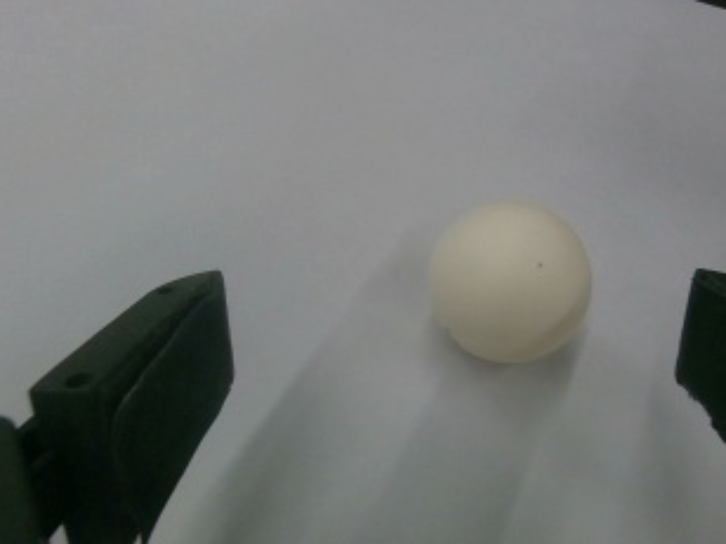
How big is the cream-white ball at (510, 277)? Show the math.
Actual span ≈ 3.8 cm
Endpoints: (510, 203), (510, 363)
Span in pixels = 363 - 203 = 160 px
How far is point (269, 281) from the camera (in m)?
0.145
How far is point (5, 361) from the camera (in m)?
0.122
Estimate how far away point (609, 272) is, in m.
0.161
